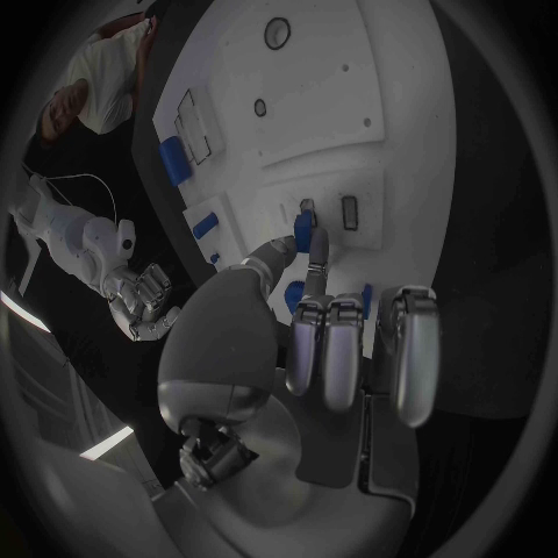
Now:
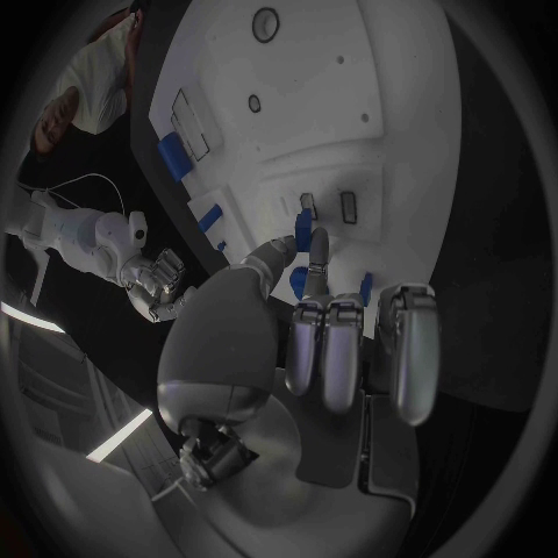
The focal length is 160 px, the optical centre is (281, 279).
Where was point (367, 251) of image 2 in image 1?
[367, 260]
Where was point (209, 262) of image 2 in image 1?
[200, 277]
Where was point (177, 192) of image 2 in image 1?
[173, 199]
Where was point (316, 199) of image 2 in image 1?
[317, 205]
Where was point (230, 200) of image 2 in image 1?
[227, 208]
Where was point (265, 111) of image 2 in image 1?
[270, 115]
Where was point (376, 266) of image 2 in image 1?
[375, 276]
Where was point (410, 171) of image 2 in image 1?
[410, 175]
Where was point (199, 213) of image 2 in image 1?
[194, 221]
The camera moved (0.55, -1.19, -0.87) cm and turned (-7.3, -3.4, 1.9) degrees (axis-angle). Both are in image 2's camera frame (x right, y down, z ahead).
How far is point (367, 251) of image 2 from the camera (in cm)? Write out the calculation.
Match in image 1: (367, 260)
Lens distortion: too large to triangulate
Estimated depth ≈ 13.1 cm
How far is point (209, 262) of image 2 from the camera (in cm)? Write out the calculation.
Match in image 1: (200, 277)
Lens distortion: too large to triangulate
Estimated depth ≈ 47.8 cm
